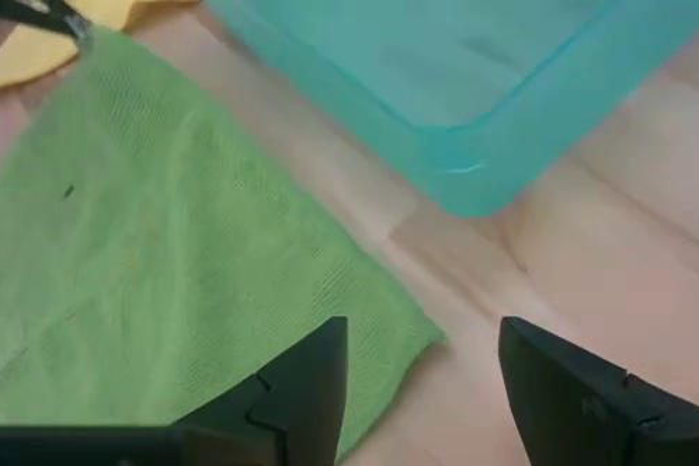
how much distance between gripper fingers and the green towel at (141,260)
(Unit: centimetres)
The gap is 17.6 cm.
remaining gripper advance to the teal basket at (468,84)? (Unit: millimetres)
The teal basket at (468,84): 136 mm.
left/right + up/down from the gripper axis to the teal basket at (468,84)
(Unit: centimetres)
The alignment correction needed for the teal basket at (468,84) in the gripper frame is 3.1 cm right and 5.6 cm up.
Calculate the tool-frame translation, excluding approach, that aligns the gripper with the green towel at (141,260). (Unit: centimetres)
Aligning the claw with the green towel at (141,260) in the gripper frame takes 13.0 cm left and 2.6 cm down.
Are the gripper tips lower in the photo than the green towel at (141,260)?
Yes.
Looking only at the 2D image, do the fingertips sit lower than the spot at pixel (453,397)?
No.
